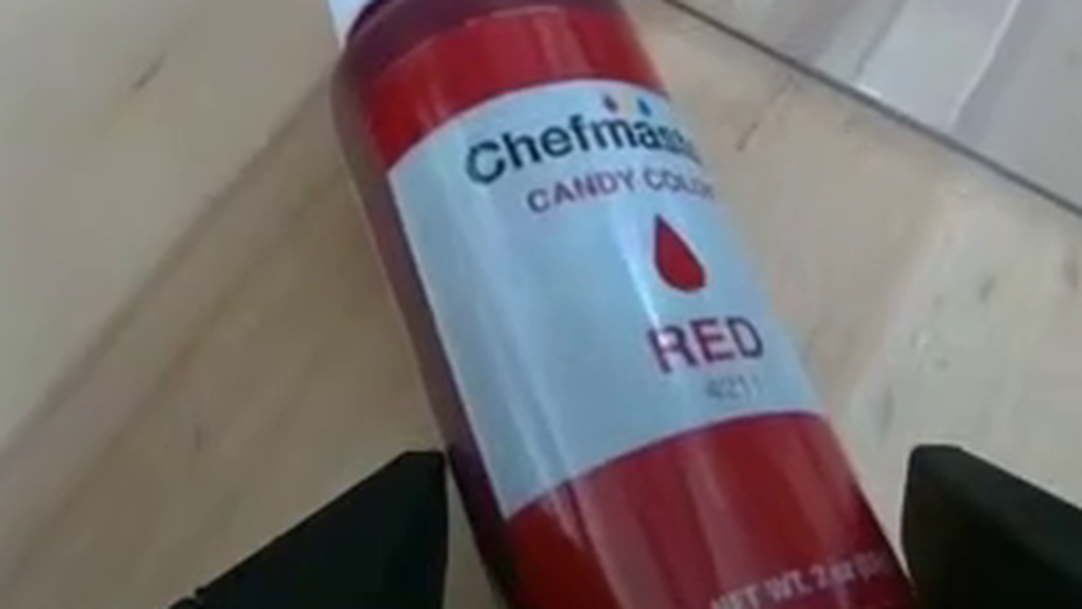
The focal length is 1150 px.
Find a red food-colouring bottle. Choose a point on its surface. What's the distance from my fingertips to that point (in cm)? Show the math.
Where the fingertips would meet: pixel (707, 517), depth ≈ 10.9 cm
Red food-colouring bottle: pixel (604, 362), depth ≈ 9.9 cm
Ahead = object depth - fingertip depth = 9.9 - 10.9 = -1.0 cm
Right of the fingertips ≈ -1.0 cm
Down from the fingertips ≈ -1.5 cm
Straight-line distance = √(ahead² + right² + down²) = √((-1.0)² + (-1.0)² + (-1.5)²) = 2.1 cm
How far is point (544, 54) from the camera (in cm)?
11.2
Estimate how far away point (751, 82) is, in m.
0.154
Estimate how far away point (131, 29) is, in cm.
14.9
